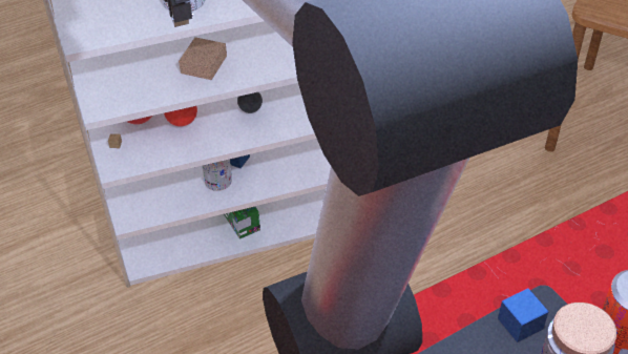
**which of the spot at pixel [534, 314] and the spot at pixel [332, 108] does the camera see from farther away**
The more distant is the spot at pixel [534, 314].

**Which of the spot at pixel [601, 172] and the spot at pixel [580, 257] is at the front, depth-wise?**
The spot at pixel [580, 257], it seems.

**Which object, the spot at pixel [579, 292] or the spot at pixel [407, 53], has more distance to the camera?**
I think the spot at pixel [579, 292].

